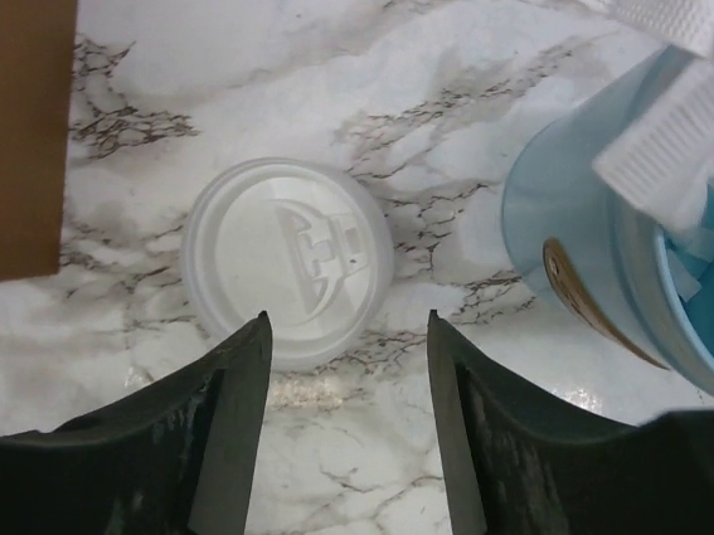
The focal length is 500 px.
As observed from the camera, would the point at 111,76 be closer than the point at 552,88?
No

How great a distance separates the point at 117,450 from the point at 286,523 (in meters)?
0.24

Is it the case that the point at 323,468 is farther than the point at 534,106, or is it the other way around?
the point at 323,468

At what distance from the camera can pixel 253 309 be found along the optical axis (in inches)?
9.04

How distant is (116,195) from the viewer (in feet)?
0.88

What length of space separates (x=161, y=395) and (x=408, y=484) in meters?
0.21

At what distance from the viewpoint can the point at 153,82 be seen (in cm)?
26.1

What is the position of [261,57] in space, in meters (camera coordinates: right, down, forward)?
(-0.049, -0.108, 0.254)

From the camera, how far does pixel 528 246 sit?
210 mm

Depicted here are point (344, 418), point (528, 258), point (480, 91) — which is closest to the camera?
point (528, 258)

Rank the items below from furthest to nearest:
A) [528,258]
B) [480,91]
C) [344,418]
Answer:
[344,418]
[480,91]
[528,258]

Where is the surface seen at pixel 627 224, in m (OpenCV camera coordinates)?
(0.059, -0.009, 0.105)

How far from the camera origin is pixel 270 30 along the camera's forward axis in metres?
0.25

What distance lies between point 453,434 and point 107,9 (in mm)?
277

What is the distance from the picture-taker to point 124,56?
262 mm

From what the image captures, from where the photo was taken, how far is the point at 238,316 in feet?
0.76

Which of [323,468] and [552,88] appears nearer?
[552,88]

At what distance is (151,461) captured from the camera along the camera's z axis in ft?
0.23

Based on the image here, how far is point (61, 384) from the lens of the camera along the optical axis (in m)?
0.28

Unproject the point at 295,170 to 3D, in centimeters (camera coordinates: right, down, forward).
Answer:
(-2.6, -4.1, 21.0)

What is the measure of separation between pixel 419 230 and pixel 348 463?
0.429 feet

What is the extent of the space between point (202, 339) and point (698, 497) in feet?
0.85

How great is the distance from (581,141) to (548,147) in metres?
0.05
